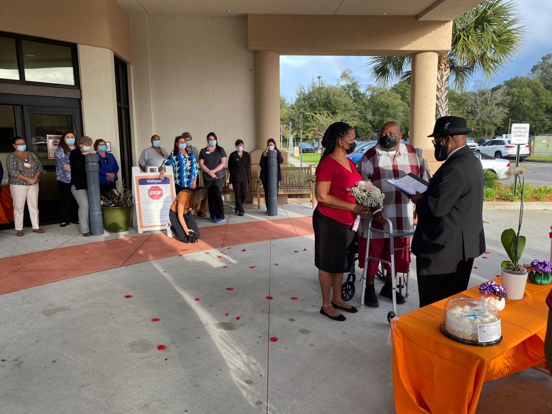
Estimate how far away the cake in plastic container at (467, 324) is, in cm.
238.9
